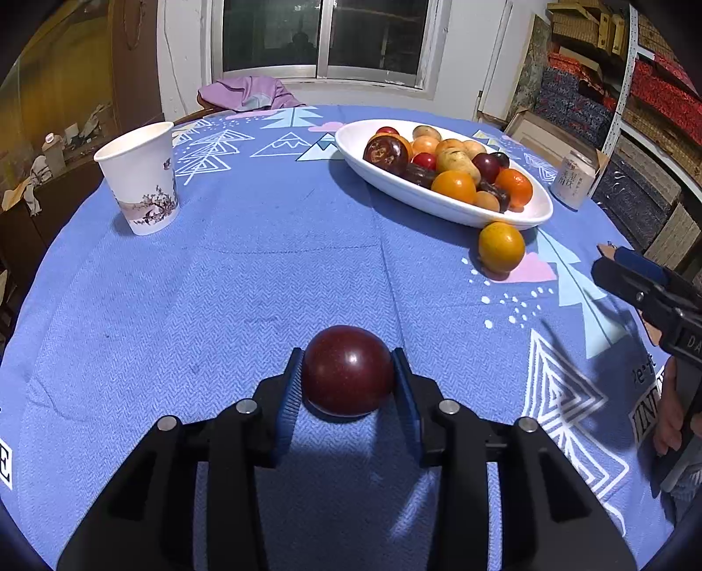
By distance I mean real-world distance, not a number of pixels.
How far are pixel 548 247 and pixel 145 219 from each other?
0.384 metres

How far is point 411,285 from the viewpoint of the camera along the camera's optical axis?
169mm

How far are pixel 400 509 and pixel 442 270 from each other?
151 millimetres

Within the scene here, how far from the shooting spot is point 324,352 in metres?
0.100

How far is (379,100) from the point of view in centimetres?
111.0

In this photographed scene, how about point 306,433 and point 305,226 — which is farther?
point 305,226

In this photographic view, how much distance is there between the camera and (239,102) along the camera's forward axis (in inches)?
30.65

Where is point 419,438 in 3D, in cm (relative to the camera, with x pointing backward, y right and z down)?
(-6.7, 2.1, 4.3)

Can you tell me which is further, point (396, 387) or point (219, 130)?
point (219, 130)

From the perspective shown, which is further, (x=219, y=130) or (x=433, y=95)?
(x=433, y=95)

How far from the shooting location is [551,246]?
0.227 meters

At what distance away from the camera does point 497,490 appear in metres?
0.089

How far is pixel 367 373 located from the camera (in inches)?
3.83

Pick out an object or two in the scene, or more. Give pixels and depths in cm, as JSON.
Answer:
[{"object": "paper cup", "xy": [141, 180], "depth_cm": 14.7}, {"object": "dark red plum", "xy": [348, 371], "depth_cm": 9.6}]

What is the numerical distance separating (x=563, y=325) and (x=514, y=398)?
0.090 meters

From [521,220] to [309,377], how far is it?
0.193 metres

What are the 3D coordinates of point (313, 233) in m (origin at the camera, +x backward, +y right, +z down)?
(-0.194, -0.024, -0.041)

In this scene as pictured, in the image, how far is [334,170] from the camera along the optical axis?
0.882 feet
